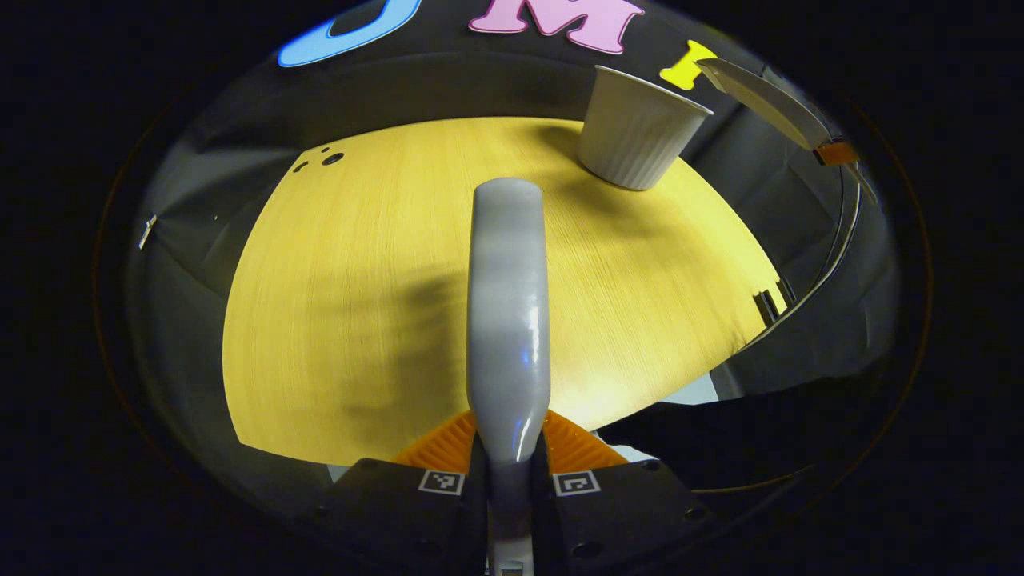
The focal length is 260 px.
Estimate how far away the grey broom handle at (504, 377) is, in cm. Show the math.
Physical size ≈ 3.5 cm
Edges: (467, 377), (550, 377)
Size in pixels = 550 − 467 = 83 px
Distance = focal length × physical size ÷ size in pixels = 260 × 3.5 ÷ 83 = 11.0 cm
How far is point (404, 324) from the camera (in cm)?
25.5
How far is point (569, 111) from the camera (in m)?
0.50
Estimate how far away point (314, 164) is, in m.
0.38
